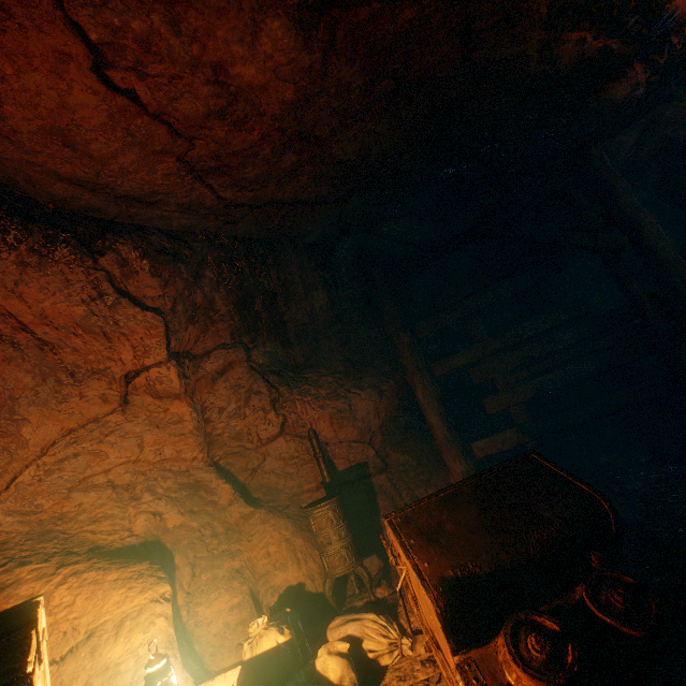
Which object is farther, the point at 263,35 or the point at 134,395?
the point at 134,395

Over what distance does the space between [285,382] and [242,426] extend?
99 centimetres

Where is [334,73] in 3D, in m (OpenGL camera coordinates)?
(-0.08, 2.45, -3.13)

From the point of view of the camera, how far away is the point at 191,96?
2946 mm

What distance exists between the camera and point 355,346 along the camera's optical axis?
6.65m

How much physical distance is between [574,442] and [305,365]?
4.68m

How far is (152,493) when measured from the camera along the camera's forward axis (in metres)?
4.59

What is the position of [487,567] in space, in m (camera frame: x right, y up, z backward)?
(0.95, -1.47, -2.25)

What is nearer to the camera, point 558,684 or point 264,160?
point 558,684

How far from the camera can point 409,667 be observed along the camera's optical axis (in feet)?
9.54

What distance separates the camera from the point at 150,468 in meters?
4.74

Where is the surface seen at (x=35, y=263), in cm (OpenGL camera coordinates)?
(-311, 80, -348)

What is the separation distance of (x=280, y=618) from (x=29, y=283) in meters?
4.27

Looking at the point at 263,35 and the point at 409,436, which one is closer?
the point at 263,35

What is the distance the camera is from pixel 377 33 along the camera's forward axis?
284 centimetres

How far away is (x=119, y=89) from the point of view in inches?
108

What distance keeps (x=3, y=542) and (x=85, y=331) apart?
7.45 feet

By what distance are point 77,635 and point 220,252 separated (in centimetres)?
433

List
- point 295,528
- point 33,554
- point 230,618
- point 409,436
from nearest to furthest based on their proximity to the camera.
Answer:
point 33,554, point 230,618, point 295,528, point 409,436

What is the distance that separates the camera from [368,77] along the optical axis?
3274 mm

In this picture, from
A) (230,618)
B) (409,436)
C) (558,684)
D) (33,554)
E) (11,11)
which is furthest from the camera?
(409,436)

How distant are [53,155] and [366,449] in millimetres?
5470

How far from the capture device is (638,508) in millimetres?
3771
